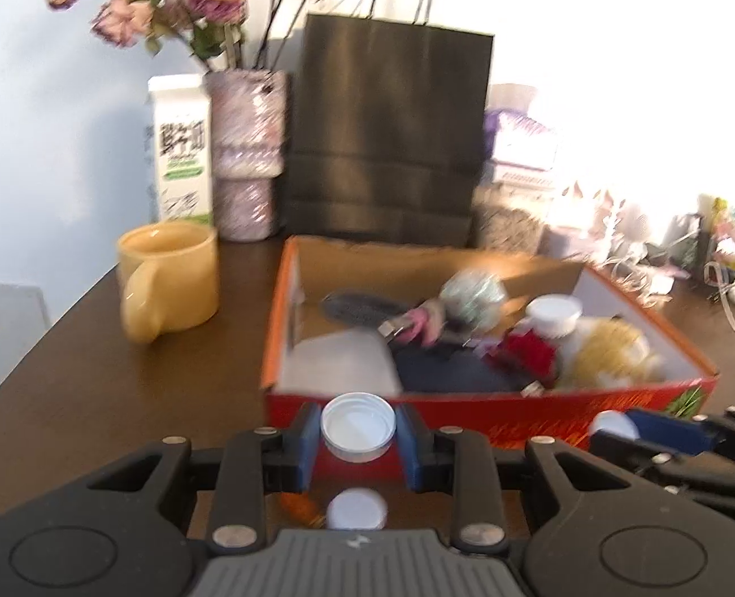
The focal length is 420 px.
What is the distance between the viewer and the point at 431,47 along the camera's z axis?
19.00 inches

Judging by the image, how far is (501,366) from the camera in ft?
0.907

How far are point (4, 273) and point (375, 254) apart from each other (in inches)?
33.84

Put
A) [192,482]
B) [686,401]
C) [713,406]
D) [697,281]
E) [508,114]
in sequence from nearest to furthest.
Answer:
[192,482] → [686,401] → [713,406] → [508,114] → [697,281]

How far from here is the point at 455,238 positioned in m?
0.586

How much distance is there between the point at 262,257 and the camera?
0.532 metres

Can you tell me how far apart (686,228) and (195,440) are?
94.3 cm

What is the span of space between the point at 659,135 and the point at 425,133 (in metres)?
0.514

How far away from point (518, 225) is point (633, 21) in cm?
49.2

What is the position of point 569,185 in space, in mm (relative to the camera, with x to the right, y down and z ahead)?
(335, -189, 627)

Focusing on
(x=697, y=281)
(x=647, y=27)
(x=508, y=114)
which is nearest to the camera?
(x=508, y=114)

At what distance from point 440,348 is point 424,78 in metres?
0.395

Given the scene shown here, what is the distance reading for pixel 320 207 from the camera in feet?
1.851

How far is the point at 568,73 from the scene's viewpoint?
58.7 cm

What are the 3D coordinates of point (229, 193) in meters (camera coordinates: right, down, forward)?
(-0.191, -0.147, 0.551)

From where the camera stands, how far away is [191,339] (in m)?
0.348

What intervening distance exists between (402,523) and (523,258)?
0.310 meters

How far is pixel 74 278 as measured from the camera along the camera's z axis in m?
0.700

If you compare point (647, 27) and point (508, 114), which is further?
point (647, 27)

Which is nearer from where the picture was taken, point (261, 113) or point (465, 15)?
point (261, 113)

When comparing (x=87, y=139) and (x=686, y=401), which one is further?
(x=87, y=139)

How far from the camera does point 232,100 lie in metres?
0.478

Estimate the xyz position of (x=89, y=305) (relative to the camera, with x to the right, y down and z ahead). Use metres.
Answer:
(-0.294, 0.005, 0.377)
